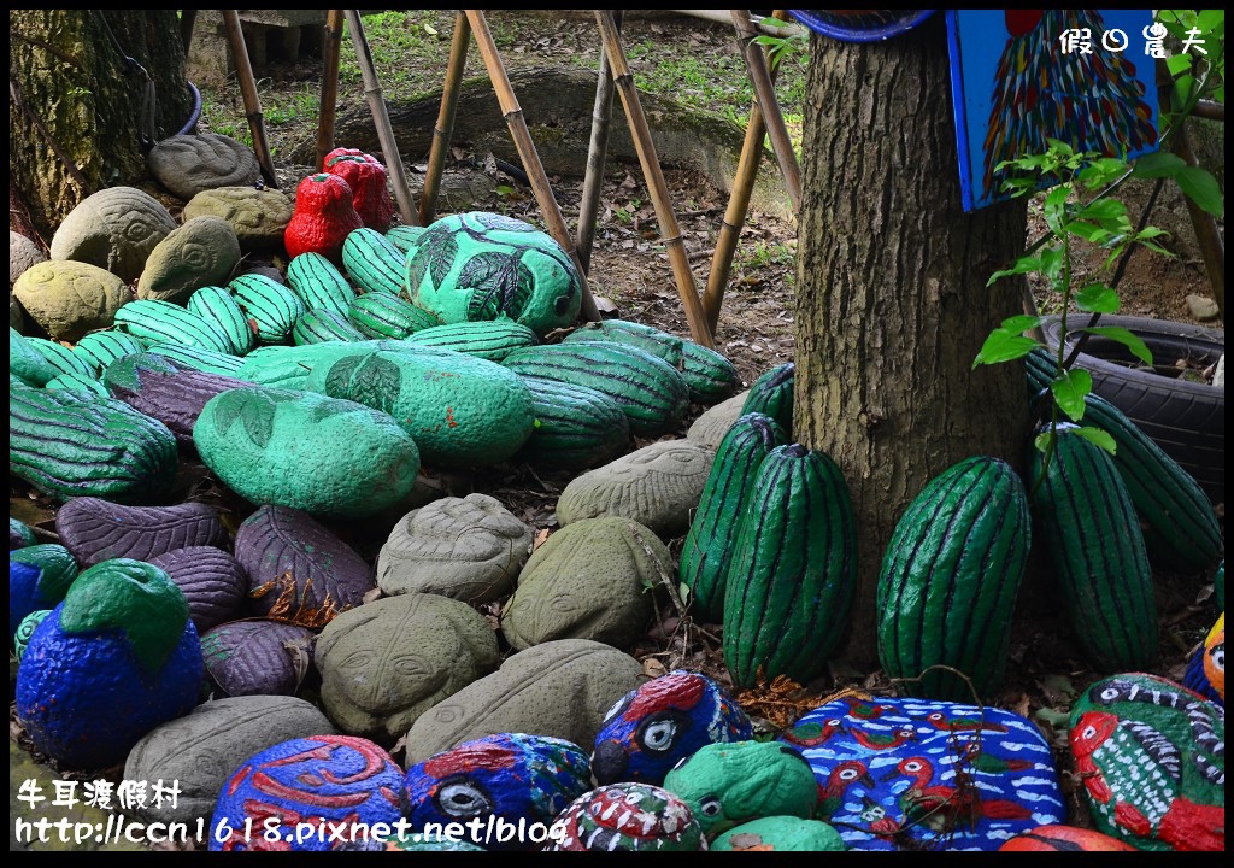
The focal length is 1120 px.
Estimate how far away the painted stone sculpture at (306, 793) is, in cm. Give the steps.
Edge pixels: (215, 805), (405, 805)
True size ≈ 36.3 cm
Size in the image = 405 - 215 = 190 px
Depth = focal length × true size / size in the image = 1120 × 36.3 / 190 = 214.0 cm
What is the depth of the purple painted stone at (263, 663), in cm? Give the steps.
Edge pixels: (201, 653), (312, 653)
True size ≈ 26.9 cm
Size in the image = 312 - 201 = 111 px
Depth = focal length × true size / size in the image = 1120 × 26.9 / 111 = 271.4 cm
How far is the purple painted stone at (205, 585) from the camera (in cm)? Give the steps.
Edge pixels: (184, 547), (233, 619)
True size ≈ 22.2 cm
Size in the image = √((233 - 184)² + (619 - 547)²) = 87 px
Depth = focal length × true size / size in the image = 1120 × 22.2 / 87 = 285.8 cm
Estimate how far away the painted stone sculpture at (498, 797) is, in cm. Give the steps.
Edge pixels: (404, 788), (591, 788)
True size ≈ 36.3 cm
Size in the image = 591 - 404 = 187 px
Depth = focal length × true size / size in the image = 1120 × 36.3 / 187 = 217.4 cm
